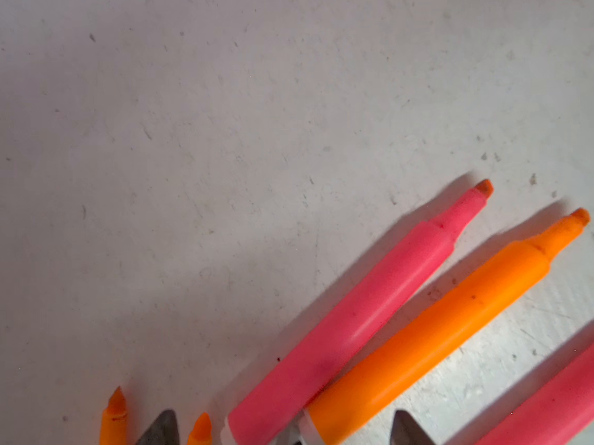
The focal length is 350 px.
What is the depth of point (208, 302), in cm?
12.4
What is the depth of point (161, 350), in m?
0.123
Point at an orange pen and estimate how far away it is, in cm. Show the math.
Pixel: (348, 404)
Edge pixels: (304, 439), (588, 214)
Span in pixels = sqrt((588 - 304)**2 + (439 - 214)**2) = 362 px
True span ~ 12.1 cm
Distance = focal length * true span / span in pixels = 350 * 12.1 / 362 = 11.7 cm
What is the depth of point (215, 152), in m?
0.126
